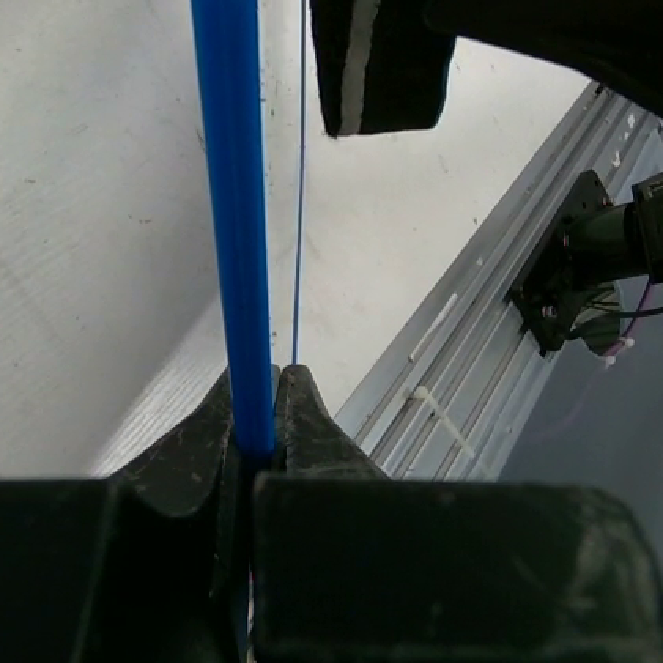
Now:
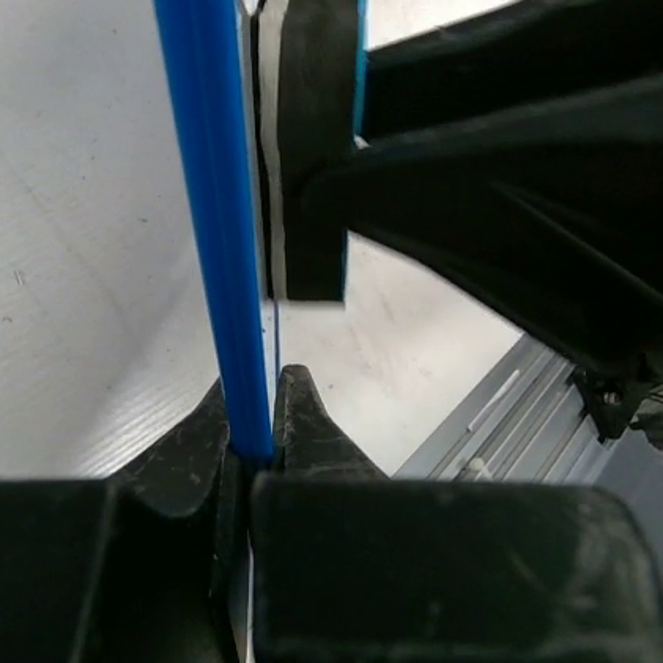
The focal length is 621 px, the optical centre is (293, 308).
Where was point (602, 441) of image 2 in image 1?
[543, 355]
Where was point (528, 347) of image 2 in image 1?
[466, 267]
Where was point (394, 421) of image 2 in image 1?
[332, 360]
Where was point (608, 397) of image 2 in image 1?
[546, 310]
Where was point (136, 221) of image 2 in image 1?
[24, 182]
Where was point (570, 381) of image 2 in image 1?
[508, 299]
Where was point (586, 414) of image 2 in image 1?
[526, 330]
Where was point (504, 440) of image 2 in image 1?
[446, 365]
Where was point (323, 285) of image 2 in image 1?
moved
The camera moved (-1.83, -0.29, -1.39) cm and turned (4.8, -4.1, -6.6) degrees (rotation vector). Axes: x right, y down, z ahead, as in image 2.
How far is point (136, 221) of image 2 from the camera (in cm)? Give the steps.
Same point in image 1: (24, 182)
Lens distortion: small
Without the rotation = (24, 182) rotated by (-4.8, 4.1, 6.6) degrees = (91, 212)
Shift in x = 91 - 136 = -45 px
Pixels from centre = 91 - 293 = -202 px
Depth = (focal length × move right - pixels from centre × move ahead) / shift = (621 × (-1.83) - (-202) × (-1.39)) / (-45) = (-1136.43 - 280.78) / (-45) = -1417.21 / (-45) = 31.5 cm
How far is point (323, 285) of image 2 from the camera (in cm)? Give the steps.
Same point in image 1: it moved, so can't triangulate
Depth by eye ≈ 13.6 cm
